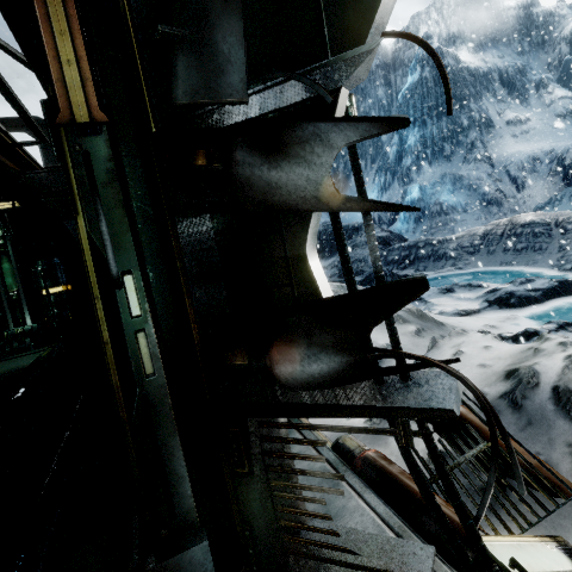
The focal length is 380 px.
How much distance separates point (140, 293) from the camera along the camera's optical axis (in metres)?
1.54

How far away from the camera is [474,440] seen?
2.46 meters

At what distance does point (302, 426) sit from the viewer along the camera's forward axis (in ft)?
5.32

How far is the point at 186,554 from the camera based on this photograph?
62.5 inches

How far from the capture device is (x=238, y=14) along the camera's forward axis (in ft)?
4.15

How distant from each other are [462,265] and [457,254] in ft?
2.90

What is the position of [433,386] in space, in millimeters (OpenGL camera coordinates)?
(547, -369, -1398)

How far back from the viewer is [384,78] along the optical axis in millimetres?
46279

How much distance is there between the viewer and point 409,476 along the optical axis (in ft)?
7.37

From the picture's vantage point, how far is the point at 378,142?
147ft

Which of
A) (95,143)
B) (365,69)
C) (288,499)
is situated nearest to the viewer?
(365,69)

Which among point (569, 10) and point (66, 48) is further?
point (569, 10)

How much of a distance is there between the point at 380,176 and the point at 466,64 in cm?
1422

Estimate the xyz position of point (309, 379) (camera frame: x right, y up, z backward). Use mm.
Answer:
(95, -357, -1493)

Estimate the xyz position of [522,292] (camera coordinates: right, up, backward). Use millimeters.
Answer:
(5567, -149, -8591)

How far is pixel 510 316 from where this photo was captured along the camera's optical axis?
7850 mm

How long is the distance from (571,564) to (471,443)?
0.78 m

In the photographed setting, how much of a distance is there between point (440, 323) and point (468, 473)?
15.7 ft

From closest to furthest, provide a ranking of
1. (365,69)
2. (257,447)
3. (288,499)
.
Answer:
(365,69), (257,447), (288,499)

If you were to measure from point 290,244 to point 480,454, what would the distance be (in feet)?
6.02

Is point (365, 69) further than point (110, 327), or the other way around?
point (110, 327)

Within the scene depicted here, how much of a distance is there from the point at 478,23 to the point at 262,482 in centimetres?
5699

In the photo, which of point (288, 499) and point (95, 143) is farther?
point (288, 499)
